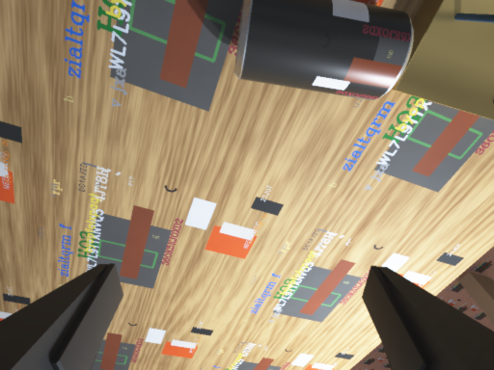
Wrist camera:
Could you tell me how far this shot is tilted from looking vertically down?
33°
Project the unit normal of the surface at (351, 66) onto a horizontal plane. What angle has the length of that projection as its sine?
11°
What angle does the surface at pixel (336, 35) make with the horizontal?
19°
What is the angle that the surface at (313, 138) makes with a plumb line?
90°
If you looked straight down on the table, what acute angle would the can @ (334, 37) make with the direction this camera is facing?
78°
